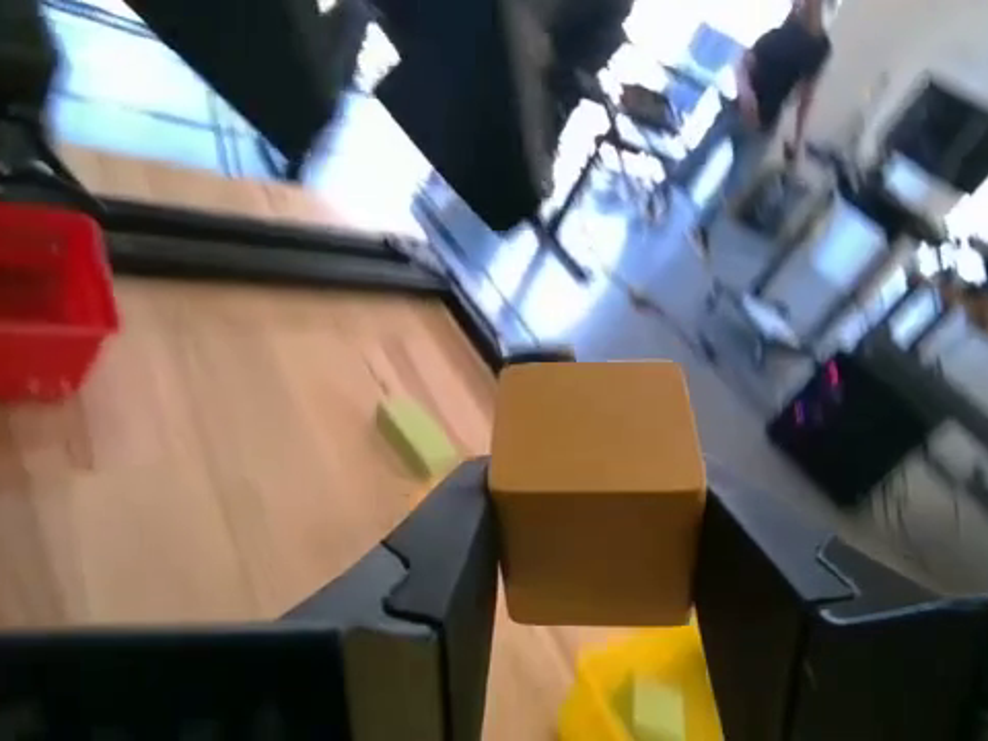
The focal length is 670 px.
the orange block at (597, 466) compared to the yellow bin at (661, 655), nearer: the orange block
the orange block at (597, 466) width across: 0.028 meters
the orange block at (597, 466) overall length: 0.041 meters
